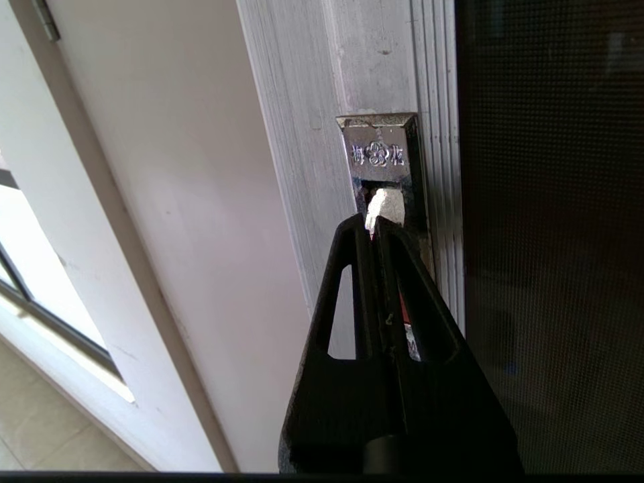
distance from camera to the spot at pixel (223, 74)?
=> Estimated at 45.0 cm.
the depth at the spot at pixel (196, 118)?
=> It's about 51.1 cm away.
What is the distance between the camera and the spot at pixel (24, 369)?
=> It's roughly 242.3 cm from the lens.
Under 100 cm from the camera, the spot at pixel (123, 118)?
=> Yes.
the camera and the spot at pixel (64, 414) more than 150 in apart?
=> No.
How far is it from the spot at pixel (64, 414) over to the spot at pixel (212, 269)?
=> My estimate is 191.5 cm.
